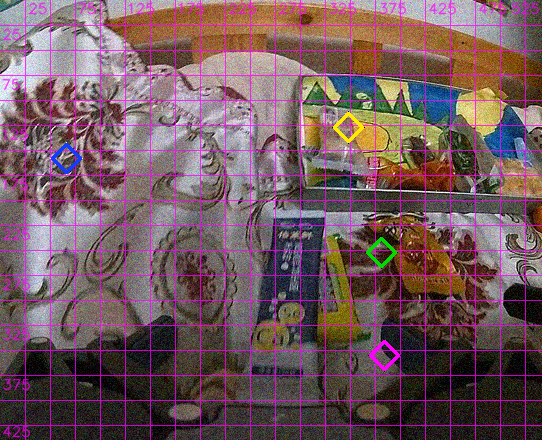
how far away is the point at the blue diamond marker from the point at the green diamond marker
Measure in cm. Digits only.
29.1
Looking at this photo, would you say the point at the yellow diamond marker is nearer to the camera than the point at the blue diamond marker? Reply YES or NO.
NO
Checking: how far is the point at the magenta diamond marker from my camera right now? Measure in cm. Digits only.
18.4
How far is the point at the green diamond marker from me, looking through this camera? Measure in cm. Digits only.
26.0
